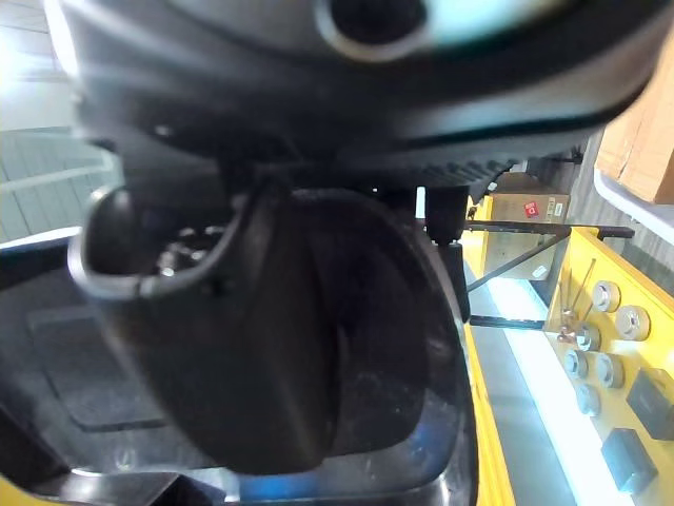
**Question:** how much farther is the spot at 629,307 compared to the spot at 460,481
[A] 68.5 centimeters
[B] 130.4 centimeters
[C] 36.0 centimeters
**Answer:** A

